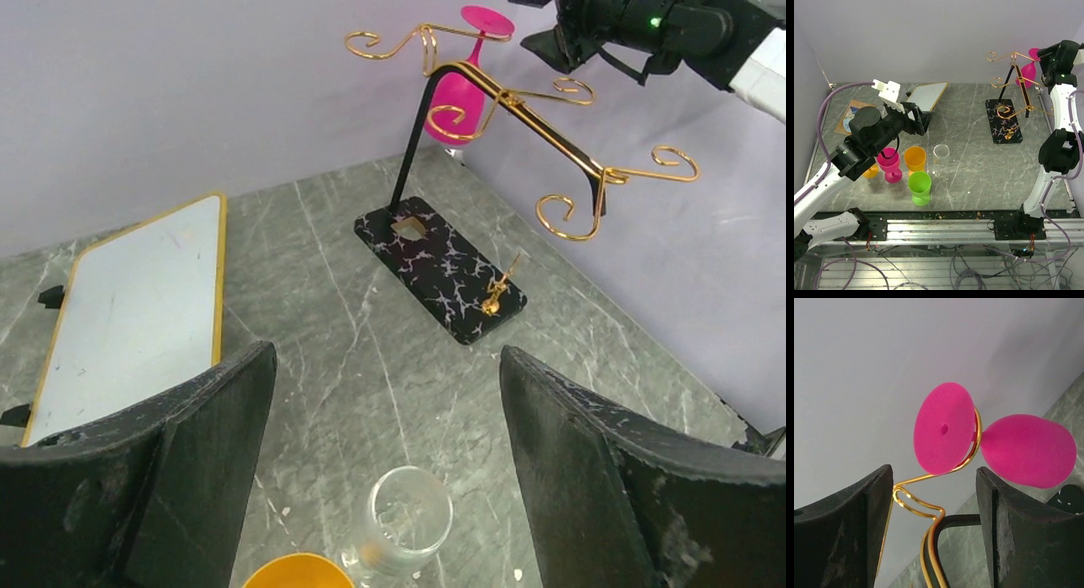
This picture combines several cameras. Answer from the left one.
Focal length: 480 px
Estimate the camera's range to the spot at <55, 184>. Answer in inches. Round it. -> 22 inches
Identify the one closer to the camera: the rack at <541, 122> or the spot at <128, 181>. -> the rack at <541, 122>
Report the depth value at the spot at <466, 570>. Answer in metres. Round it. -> 0.48 metres
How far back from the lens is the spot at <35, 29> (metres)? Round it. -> 0.45 metres
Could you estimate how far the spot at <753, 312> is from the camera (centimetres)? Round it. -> 66 centimetres
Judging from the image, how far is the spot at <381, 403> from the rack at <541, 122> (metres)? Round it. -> 0.36 metres
